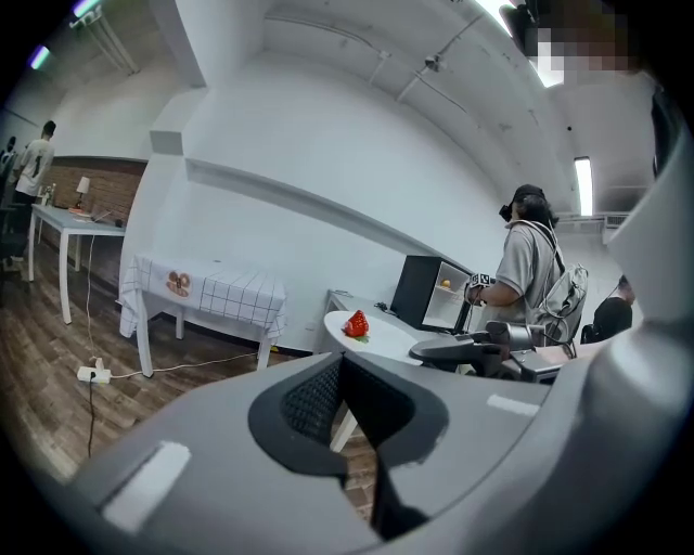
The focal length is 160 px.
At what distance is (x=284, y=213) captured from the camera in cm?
124.7

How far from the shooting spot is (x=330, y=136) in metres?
1.137

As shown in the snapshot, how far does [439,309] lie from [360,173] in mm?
1284

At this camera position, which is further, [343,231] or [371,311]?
[343,231]

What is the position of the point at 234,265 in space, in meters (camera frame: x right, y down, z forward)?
(-0.841, -0.083, 1.096)

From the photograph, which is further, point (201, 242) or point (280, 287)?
point (201, 242)

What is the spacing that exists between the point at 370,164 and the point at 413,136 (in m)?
0.762

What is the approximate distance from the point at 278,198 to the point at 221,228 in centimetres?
51.9

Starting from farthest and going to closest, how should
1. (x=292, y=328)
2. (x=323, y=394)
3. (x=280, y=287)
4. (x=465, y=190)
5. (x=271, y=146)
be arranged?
(x=465, y=190) → (x=292, y=328) → (x=271, y=146) → (x=280, y=287) → (x=323, y=394)

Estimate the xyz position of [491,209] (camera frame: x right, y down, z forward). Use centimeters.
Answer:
(230.6, -105.2, 197.9)

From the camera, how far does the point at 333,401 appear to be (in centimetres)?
8.9

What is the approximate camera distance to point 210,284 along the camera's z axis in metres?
0.585

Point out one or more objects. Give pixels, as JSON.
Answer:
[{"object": "plate", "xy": [382, 337]}]

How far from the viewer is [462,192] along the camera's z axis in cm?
170.6

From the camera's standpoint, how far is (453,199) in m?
1.662

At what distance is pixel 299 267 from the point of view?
53.09 inches

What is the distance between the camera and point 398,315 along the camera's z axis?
1.138 meters

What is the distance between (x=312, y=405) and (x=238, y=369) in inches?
53.89
